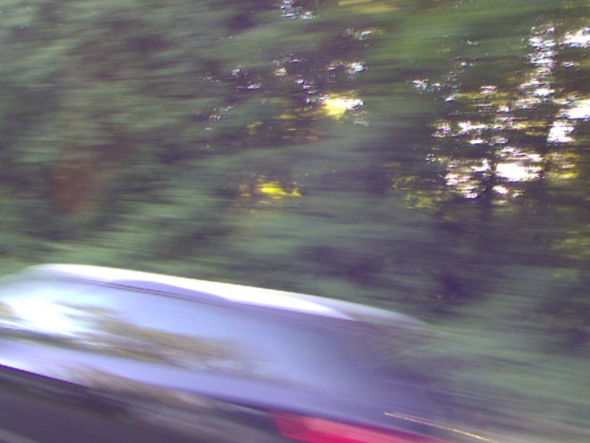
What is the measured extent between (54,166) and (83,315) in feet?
37.0

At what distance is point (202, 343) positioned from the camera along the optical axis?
12.2 ft

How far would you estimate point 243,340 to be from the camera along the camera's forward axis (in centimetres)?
359

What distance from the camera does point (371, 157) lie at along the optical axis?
45.4 ft

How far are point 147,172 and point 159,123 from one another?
39.9 inches

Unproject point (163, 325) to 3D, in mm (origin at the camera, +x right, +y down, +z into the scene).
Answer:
(-669, 518, 3886)

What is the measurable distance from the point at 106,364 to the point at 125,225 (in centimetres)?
1209

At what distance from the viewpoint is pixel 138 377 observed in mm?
3696

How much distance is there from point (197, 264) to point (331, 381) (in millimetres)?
10561

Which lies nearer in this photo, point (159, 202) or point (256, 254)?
point (256, 254)

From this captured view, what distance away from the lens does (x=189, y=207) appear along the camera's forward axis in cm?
1330

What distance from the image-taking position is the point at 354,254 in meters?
12.1

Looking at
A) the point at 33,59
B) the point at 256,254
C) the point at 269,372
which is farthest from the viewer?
the point at 33,59

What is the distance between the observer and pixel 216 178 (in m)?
14.8

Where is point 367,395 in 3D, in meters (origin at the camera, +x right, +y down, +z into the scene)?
(0.32, 0.74, 3.27)

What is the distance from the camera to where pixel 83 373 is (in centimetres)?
395

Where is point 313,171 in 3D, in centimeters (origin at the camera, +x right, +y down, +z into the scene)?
(35, -87, 1393)

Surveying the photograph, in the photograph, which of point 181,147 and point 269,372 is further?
point 181,147

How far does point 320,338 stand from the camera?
353 centimetres

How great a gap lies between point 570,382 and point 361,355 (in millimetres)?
6335

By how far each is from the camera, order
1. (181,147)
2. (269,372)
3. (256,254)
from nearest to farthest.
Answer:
(269,372) → (256,254) → (181,147)

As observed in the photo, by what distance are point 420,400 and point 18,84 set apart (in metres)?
13.7

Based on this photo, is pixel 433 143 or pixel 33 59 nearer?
pixel 433 143
